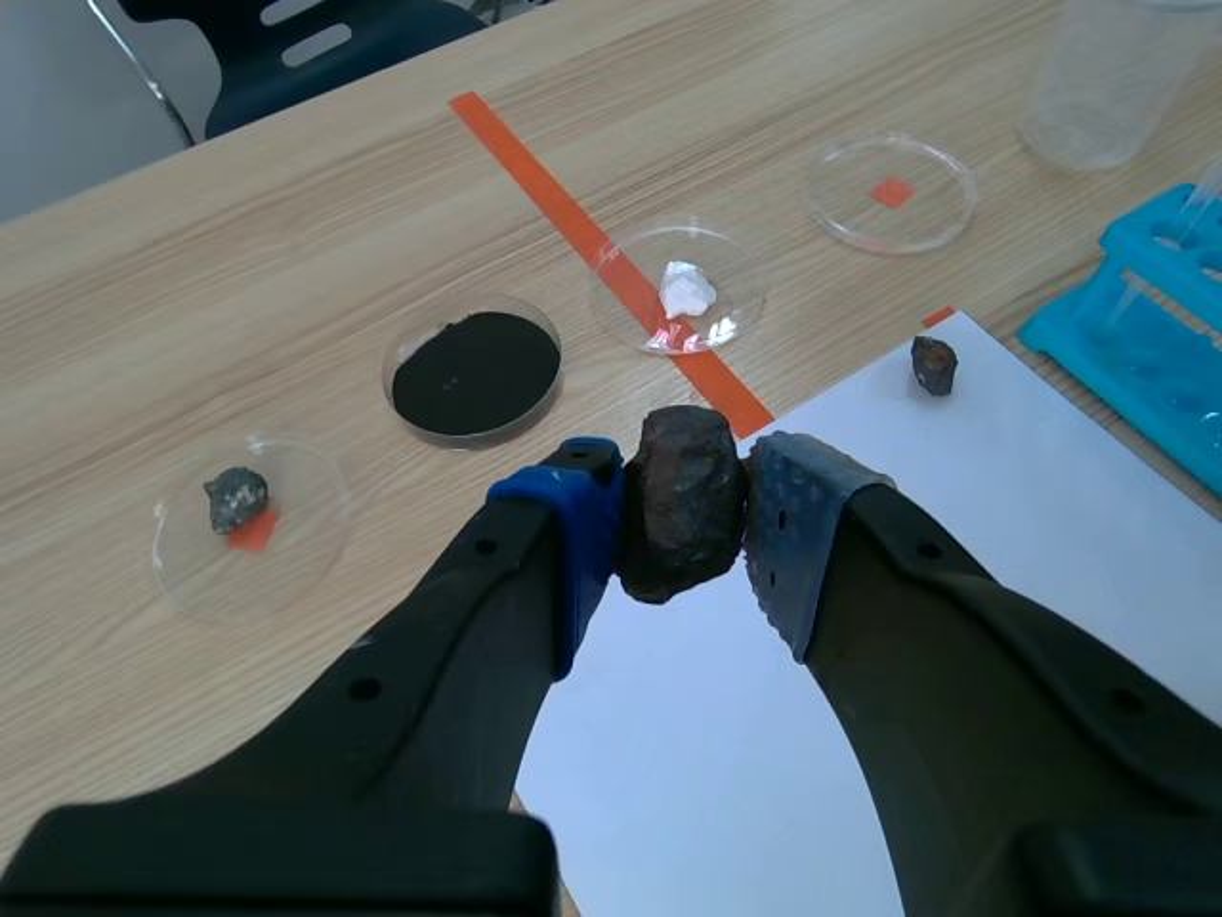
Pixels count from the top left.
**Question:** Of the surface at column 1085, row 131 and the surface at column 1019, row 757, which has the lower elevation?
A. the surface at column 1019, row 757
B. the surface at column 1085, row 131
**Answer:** B.

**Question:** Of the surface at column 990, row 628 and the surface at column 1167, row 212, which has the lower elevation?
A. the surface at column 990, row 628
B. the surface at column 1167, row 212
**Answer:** B.

